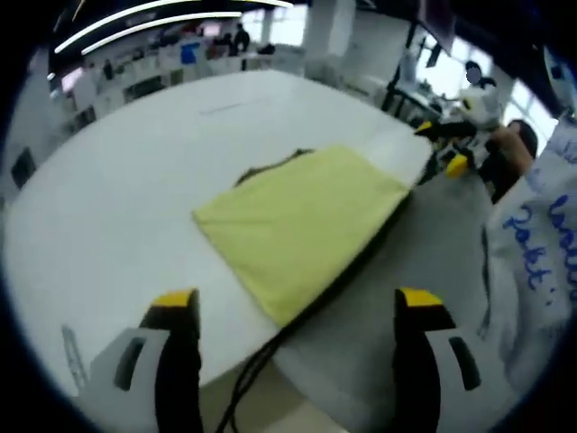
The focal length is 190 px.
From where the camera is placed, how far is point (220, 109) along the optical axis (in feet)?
1.72

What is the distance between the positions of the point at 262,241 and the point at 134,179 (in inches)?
12.03

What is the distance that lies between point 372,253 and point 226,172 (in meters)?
0.28

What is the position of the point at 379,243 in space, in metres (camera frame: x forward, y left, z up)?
(0.279, -0.132, -0.050)

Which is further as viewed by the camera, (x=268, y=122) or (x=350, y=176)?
(x=268, y=122)

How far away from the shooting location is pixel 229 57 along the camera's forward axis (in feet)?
5.71

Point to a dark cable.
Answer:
(261,362)

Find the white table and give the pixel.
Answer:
(117, 189)

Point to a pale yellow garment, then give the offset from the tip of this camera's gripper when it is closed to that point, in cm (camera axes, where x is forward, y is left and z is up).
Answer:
(302, 225), offset (15.4, -1.3, 3.1)

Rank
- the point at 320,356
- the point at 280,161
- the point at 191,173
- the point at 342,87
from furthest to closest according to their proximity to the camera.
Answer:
1. the point at 342,87
2. the point at 280,161
3. the point at 191,173
4. the point at 320,356

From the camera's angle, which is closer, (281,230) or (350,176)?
(281,230)

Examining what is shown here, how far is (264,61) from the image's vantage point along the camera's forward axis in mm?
2001

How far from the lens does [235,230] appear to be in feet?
0.84

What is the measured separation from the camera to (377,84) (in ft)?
5.87

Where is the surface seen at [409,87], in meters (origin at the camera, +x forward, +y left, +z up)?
(0.781, -0.659, 0.714)

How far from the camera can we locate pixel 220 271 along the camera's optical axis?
0.22 m

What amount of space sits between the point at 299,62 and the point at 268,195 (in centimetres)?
272.2

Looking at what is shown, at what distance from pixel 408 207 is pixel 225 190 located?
0.34 m

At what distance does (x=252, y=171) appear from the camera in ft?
1.10

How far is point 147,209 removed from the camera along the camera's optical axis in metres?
0.25
